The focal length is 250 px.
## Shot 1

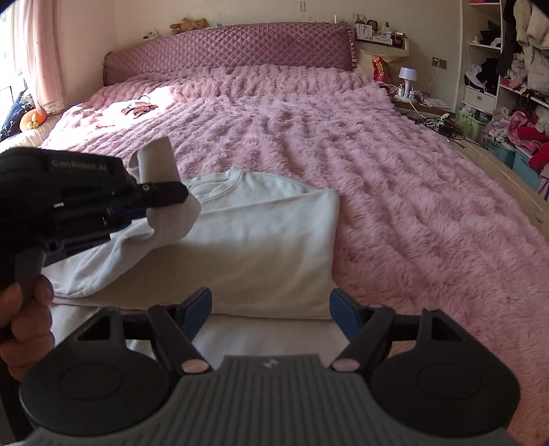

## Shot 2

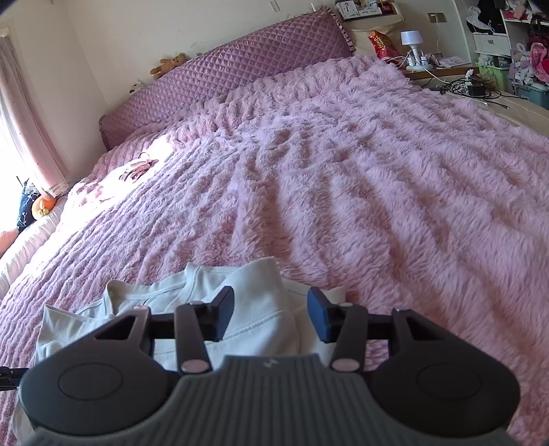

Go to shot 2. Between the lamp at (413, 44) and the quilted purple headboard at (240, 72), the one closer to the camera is the lamp.
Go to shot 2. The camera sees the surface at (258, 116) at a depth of 116.8 centimeters.
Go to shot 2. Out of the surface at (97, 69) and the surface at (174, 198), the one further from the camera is the surface at (97, 69).
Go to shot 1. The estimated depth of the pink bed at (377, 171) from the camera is 45.3 centimeters.
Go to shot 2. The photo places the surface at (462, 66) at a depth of 71.3 centimeters.
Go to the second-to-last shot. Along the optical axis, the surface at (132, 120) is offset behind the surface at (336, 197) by 68.5 centimeters.
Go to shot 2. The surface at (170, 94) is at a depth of 159.5 centimeters.
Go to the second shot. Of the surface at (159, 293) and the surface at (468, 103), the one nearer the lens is the surface at (159, 293).
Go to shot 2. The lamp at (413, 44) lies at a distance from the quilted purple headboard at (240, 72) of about 109.5 centimeters.
